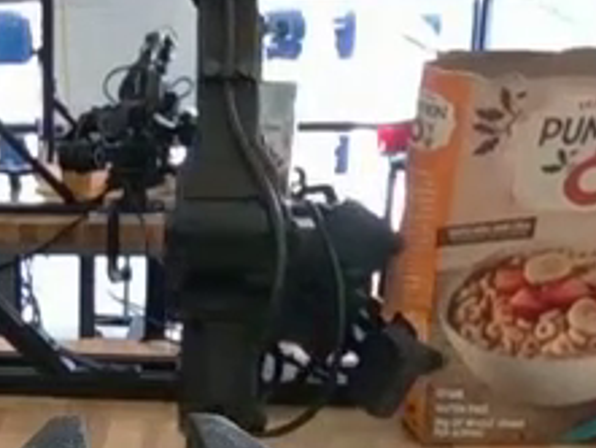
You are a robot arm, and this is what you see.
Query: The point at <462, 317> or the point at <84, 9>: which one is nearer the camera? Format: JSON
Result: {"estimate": "point at <462, 317>"}
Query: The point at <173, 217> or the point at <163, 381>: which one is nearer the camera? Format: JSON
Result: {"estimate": "point at <173, 217>"}
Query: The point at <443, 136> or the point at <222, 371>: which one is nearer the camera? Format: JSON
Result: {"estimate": "point at <222, 371>"}
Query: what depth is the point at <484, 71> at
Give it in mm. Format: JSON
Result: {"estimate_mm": 658}
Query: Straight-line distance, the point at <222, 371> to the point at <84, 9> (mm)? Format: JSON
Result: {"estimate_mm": 3255}
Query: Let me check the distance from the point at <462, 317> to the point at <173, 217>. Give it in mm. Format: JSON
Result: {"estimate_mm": 256}
